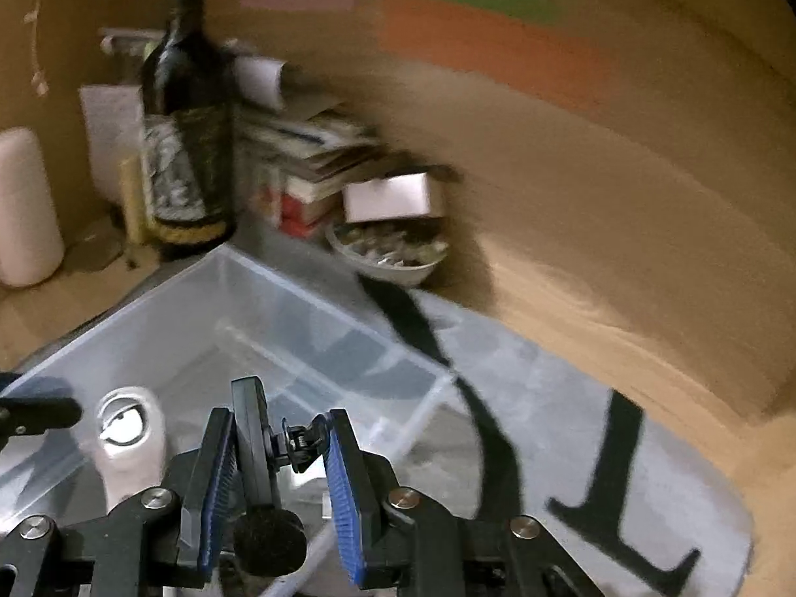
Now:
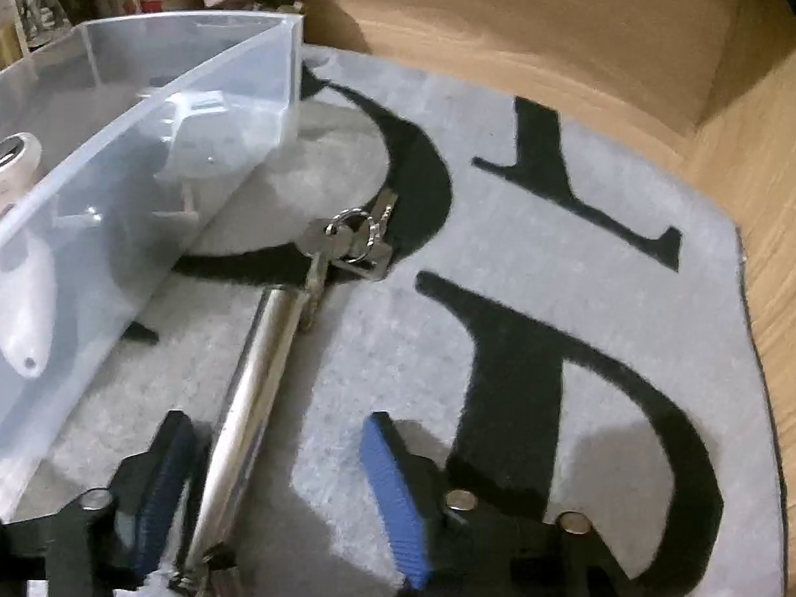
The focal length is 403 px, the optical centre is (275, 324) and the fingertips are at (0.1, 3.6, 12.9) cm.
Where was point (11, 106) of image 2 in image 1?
[133, 343]
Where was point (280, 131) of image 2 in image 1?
[397, 446]
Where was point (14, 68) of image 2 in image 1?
[140, 306]
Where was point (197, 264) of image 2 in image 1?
out of view
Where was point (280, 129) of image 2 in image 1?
[398, 444]
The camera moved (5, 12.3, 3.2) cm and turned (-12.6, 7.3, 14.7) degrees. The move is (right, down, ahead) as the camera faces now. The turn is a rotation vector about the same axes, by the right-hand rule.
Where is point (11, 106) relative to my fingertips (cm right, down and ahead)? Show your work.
Same point in image 1: (133, 343)
Lens distortion: too large to triangulate
Depth by eye ≈ 18.2 cm
Right of the camera ≈ -16.3 cm
Down from the camera ≈ -13.4 cm
From the fingertips = (right, down, depth) − fingertips = (-16.3, -13.4, 18.2) − (0.1, 3.6, 12.9) = (-16.4, -17.0, 5.3) cm
Would the fingertips close on that exact spot? no
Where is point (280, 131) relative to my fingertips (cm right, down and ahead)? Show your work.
Same point in image 1: (397, 446)
Lens distortion: too large to triangulate
Depth by eye ≈ 20.8 cm
Right of the camera ≈ 0.3 cm
Down from the camera ≈ -10.8 cm
From the fingertips = (right, down, depth) − fingertips = (0.3, -10.8, 20.8) − (0.1, 3.6, 12.9) = (0.2, -14.4, 7.9) cm
Would the fingertips close on that exact spot? no
